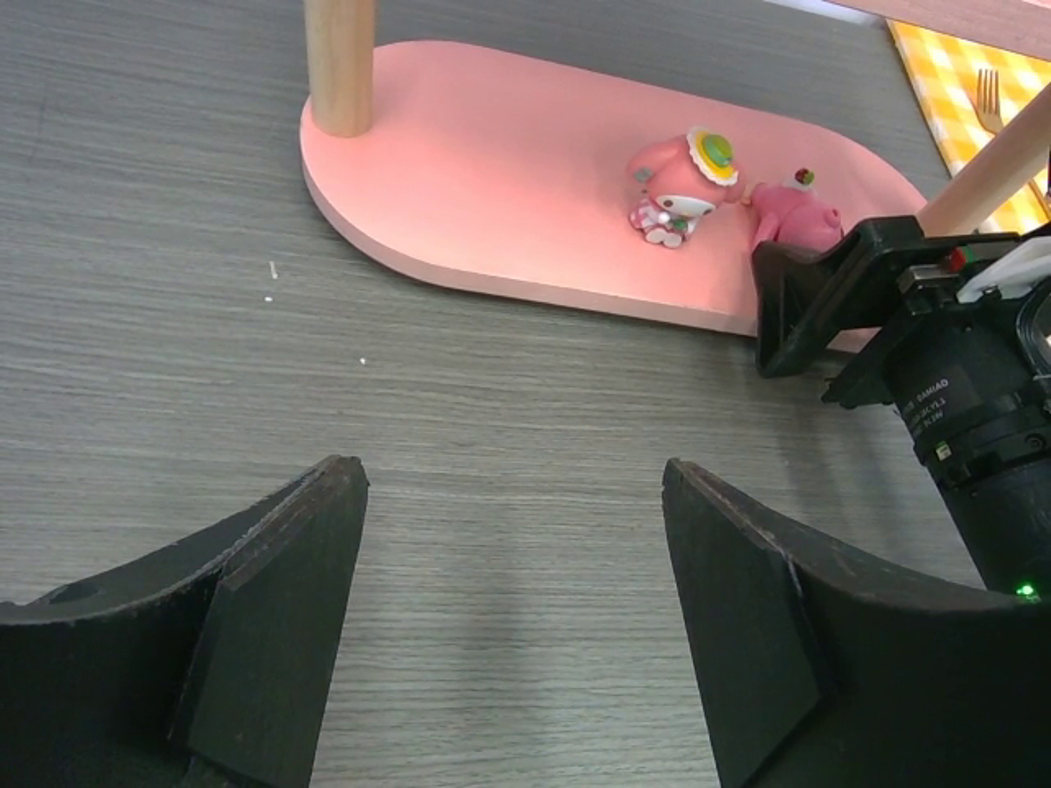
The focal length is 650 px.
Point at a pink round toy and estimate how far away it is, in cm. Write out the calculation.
Pixel: (687, 173)
Opposite edges: (631, 221), (728, 144)
Span in the image = √((728 - 631)² + (221 - 144)²) = 124 px
Real span ≈ 6.1 cm
Distance from the camera = focal length × real span / span in the image = 650 × 6.1 / 124 = 32.0 cm
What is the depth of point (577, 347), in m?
0.334
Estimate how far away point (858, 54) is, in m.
0.553
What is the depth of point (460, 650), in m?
0.251
